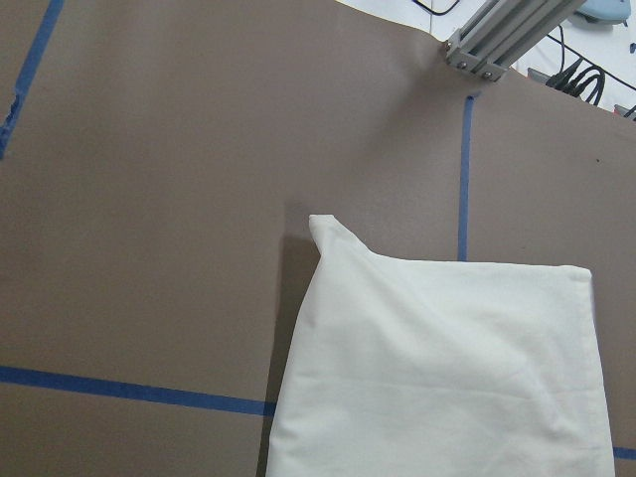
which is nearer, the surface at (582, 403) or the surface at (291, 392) surface at (291, 392)
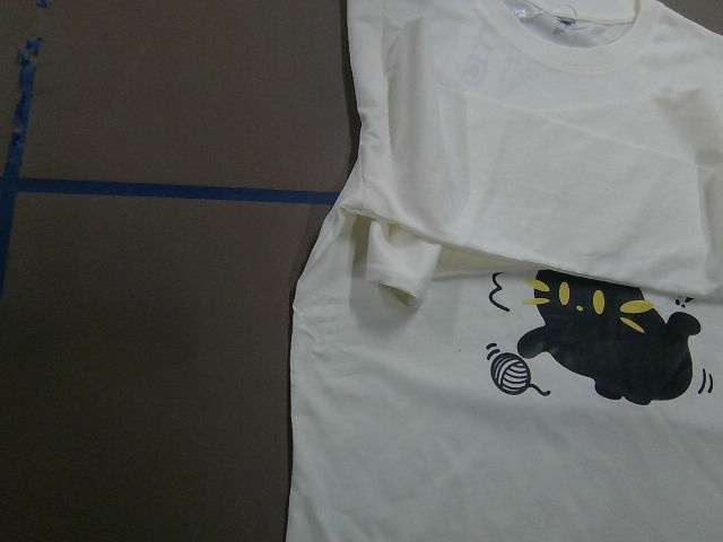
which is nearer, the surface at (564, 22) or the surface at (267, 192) surface at (267, 192)
